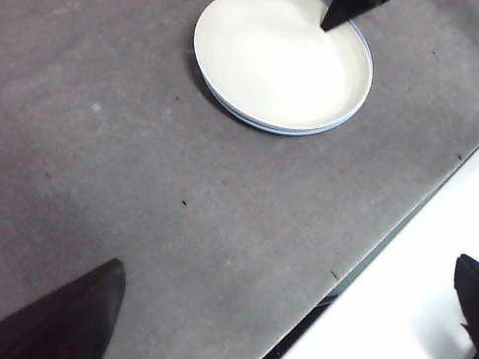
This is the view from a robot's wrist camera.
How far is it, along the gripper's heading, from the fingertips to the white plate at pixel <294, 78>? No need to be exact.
approx. 16in
